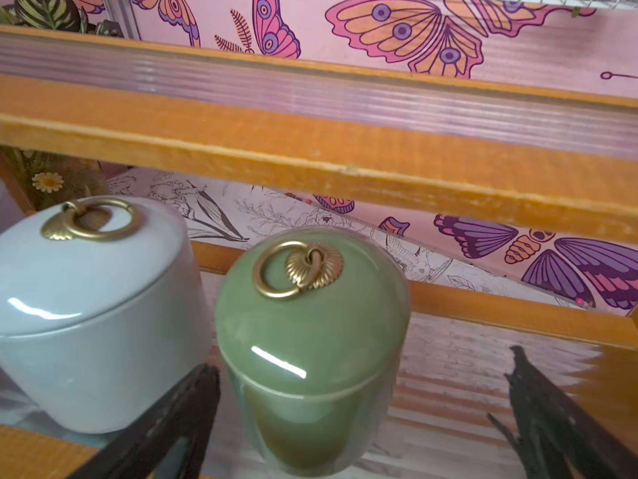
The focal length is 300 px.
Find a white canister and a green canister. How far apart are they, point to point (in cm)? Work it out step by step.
White canister: pixel (77, 299), depth ≈ 10.4 cm
Green canister: pixel (313, 306), depth ≈ 10.1 cm
Difference across the image ≈ 8.2 cm
Depth difference = 10.4 − 10.1 = 0.3 cm
Distance = √(difference across the image² + depth difference²) = √(8.2² + 0.3²) = 8.2 cm
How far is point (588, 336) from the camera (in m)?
0.199
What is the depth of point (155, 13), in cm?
56.5
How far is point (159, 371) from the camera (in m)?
0.133
